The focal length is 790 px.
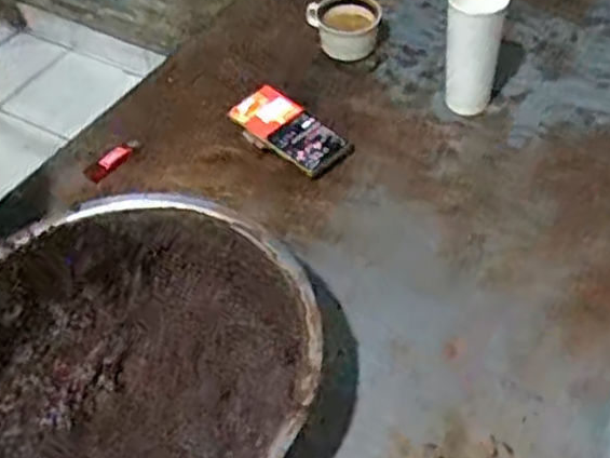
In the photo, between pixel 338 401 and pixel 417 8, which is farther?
pixel 417 8

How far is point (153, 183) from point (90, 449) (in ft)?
1.194

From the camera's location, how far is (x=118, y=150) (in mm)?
1034

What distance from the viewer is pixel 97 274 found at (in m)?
0.806

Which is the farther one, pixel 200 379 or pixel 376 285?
pixel 376 285

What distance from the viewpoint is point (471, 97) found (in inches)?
41.09

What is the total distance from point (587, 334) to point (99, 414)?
0.502 m

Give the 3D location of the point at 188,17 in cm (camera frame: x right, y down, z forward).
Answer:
(-30.2, -54.8, 207.6)

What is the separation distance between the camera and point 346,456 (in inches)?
29.54

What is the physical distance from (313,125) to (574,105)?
1.150 ft

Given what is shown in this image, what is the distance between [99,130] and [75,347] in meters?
0.382

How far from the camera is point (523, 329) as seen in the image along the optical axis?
82.6 centimetres

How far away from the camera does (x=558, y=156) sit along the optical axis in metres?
1.001

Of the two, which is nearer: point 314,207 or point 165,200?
point 165,200

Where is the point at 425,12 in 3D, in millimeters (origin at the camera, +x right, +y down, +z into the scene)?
(179, -320, 1165)

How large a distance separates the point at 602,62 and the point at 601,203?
1.054 feet

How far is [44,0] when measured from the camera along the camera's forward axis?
2375mm

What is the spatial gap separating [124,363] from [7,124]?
1.682 meters

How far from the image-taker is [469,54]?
0.989m

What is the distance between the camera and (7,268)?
30.14 inches

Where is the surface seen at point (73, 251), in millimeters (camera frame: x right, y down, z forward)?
(-229, 22, 798)

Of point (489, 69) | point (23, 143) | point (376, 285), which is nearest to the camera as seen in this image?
point (376, 285)

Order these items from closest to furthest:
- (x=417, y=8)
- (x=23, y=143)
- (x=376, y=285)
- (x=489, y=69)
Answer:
(x=376, y=285) < (x=489, y=69) < (x=417, y=8) < (x=23, y=143)
